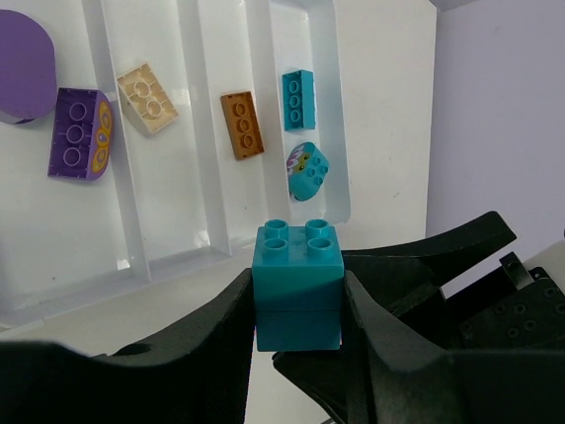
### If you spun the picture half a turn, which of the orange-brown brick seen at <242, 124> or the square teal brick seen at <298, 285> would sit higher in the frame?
the square teal brick

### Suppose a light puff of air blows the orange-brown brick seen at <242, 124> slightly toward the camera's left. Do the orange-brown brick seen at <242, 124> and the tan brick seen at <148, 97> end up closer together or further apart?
closer together

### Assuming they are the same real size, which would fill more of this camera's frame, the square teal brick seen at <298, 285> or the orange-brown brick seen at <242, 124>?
the square teal brick

